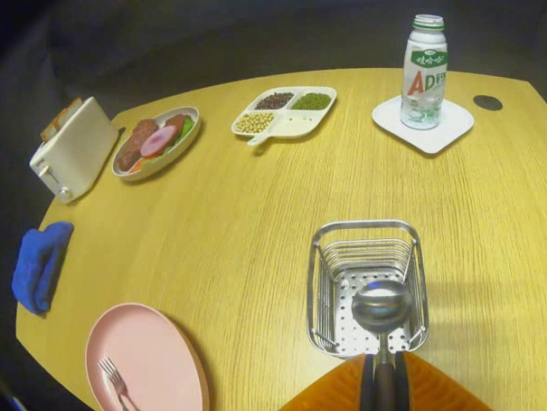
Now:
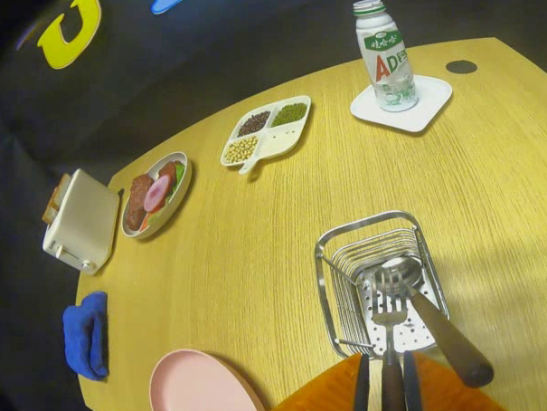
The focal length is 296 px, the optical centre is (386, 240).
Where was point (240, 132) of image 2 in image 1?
[258, 105]
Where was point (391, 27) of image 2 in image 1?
[442, 48]
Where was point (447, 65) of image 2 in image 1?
[476, 98]
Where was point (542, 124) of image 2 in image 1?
out of view
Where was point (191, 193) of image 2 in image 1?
[191, 150]
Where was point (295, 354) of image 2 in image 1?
[254, 336]
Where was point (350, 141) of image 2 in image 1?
[363, 144]
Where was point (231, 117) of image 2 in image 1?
[254, 88]
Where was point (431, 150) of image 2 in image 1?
[438, 174]
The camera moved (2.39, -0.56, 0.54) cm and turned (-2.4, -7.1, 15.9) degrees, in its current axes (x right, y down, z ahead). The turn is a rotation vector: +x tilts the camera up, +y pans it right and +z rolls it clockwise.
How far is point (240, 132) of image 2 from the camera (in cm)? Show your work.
Same point in image 1: (258, 105)
Lens distortion: too large to triangulate
Estimated depth ~ 45.0 cm
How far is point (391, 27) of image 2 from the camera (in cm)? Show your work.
Same point in image 1: (442, 48)
Lens distortion: too large to triangulate
Estimated depth ~ 26.9 cm
